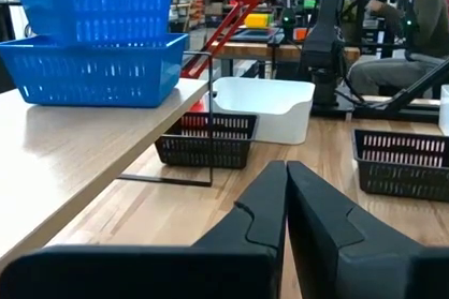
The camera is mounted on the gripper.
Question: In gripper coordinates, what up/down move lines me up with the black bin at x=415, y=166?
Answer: Down by 14.7 cm

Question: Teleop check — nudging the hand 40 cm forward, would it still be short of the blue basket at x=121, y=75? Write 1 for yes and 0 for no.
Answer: 0

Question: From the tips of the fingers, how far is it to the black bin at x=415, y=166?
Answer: 37.0 cm

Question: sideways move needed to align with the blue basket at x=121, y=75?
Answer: Left by 14.2 cm

